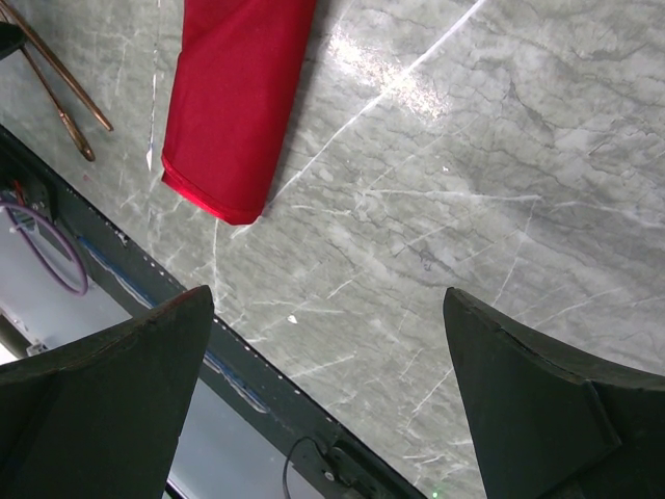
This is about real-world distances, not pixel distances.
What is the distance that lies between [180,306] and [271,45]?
143mm

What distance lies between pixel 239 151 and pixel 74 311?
52.3cm

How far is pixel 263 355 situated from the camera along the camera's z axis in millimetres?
379

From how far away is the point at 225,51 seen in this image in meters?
0.218

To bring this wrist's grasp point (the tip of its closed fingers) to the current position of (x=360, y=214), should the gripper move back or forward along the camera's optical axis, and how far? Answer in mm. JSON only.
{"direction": "forward", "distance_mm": 99}

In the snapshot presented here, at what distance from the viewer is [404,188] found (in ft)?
0.735

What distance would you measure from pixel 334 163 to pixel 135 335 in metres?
0.167

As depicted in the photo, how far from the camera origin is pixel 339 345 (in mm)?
314

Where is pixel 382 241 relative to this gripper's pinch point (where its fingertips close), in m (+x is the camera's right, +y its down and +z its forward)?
(0.031, -0.022, 0.099)

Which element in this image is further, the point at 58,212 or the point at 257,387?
the point at 58,212

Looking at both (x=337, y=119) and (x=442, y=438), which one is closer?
(x=337, y=119)

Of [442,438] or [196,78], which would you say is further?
[442,438]

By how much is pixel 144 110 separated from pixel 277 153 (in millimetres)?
138

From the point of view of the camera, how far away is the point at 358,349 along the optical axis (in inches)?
11.96

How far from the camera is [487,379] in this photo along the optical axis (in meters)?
0.106

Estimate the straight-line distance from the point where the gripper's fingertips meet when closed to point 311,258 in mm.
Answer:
139

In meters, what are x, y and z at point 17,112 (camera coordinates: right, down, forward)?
(-0.345, -0.144, 0.432)

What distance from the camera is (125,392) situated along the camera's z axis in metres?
0.091

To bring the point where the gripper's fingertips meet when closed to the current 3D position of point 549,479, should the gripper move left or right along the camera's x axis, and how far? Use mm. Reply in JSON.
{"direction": "right", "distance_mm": 45}

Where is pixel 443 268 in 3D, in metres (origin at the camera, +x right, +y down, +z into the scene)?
(0.059, 0.012, 0.234)

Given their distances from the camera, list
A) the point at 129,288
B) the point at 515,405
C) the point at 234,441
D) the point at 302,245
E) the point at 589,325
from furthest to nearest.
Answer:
the point at 234,441 > the point at 129,288 > the point at 302,245 > the point at 589,325 > the point at 515,405

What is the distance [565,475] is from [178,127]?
272 mm

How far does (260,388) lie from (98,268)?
25.1 centimetres

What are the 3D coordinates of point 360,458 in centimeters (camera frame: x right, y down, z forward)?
(1.8, 19.0, 36.4)

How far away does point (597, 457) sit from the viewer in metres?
0.062

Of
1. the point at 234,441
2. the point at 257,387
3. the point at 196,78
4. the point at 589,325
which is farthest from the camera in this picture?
the point at 234,441

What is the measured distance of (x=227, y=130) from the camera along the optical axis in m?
0.243
